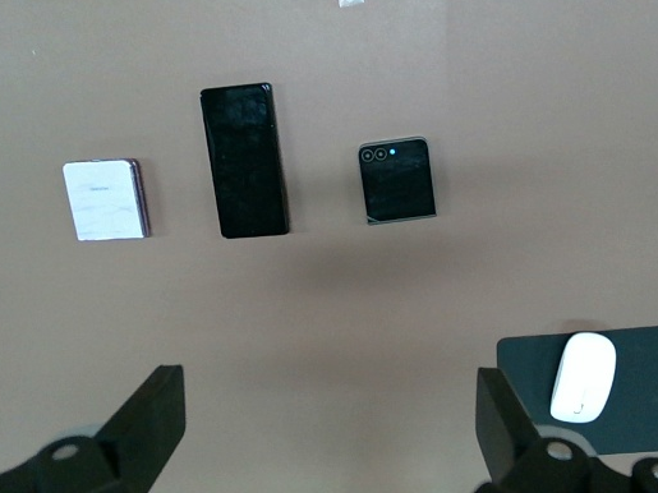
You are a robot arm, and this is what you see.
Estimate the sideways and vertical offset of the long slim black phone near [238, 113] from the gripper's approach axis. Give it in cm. 12 cm to the left; 11 cm up
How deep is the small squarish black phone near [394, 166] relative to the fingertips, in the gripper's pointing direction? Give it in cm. 34 cm
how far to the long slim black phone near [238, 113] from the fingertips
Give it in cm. 38 cm
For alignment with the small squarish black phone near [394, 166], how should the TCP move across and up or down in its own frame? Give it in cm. 4 cm to the right; 6 cm up
